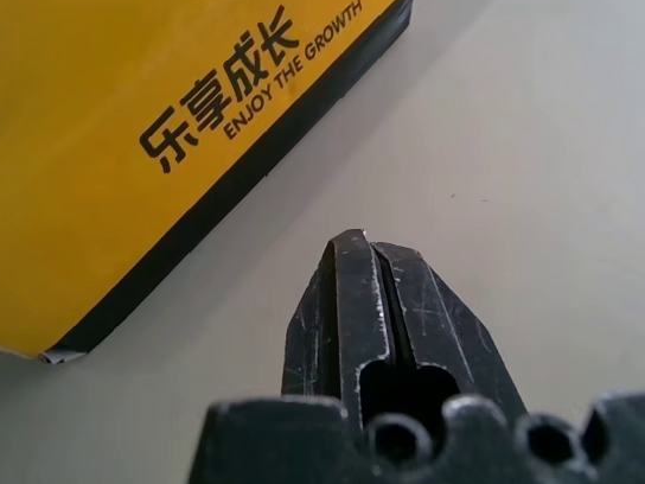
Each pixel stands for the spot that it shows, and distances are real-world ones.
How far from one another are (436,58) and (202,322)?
13.3 cm

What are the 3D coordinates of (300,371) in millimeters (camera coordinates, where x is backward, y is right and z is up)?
(-63, -3, -17)

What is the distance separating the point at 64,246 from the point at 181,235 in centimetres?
4.0

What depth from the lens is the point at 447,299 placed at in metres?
0.072

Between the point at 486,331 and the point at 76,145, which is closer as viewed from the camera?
the point at 486,331

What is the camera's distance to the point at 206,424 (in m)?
0.052

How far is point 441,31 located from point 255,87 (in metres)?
0.097

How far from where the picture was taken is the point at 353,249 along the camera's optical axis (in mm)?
82

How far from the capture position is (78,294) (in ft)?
0.416

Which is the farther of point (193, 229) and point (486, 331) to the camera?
point (193, 229)

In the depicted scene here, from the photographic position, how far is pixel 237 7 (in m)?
0.113

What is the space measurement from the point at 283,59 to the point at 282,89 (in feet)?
0.034

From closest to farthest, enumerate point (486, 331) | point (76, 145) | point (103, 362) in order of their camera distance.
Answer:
point (486, 331) < point (76, 145) < point (103, 362)

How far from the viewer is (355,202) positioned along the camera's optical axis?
0.158 m

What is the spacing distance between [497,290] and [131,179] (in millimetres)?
109

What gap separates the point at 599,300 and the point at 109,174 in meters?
0.140

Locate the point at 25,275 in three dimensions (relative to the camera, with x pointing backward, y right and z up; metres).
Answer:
(-0.109, -0.069, -0.008)

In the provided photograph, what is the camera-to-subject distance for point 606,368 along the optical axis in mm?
129

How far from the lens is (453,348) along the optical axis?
0.064m

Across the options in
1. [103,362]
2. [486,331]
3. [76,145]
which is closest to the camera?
[486,331]

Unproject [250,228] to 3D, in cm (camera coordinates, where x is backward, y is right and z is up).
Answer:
(-15.7, -2.4, 0.5)

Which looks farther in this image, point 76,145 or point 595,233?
point 595,233

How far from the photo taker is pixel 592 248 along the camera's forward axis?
0.145 meters
